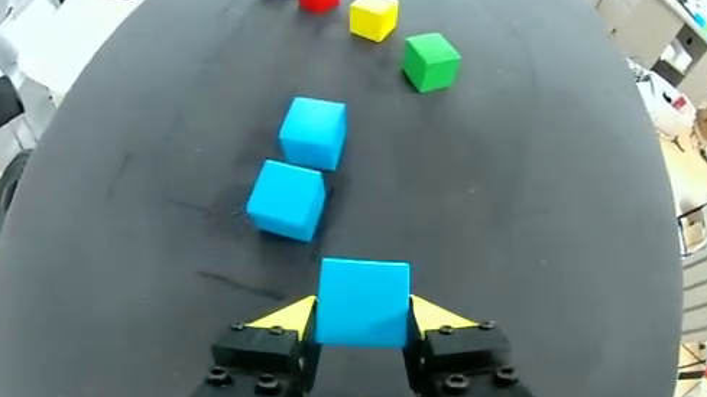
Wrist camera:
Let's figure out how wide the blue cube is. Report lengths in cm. Side to side, the width of the blue cube is about 3.1 cm.
